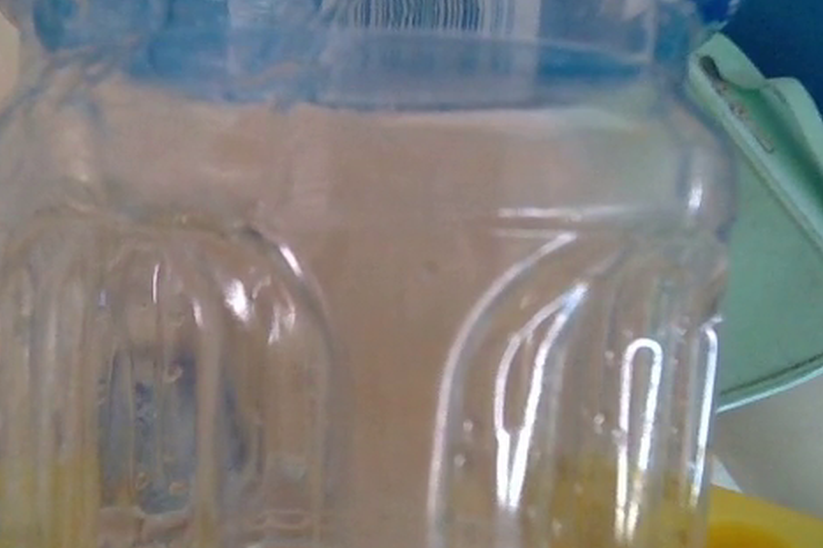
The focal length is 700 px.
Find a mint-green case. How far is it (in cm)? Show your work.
Location: (806, 300)
Endpoints: (780, 79), (809, 375)
Apparent size = √((809 - 780)² + (375 - 79)²) = 297 px
True size ≈ 18.9 cm
Depth = focal length · true size / apparent size = 700 · 18.9 / 297 = 44.5 cm
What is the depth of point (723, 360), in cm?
47.6
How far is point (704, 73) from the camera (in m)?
0.45
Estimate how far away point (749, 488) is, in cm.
62.7
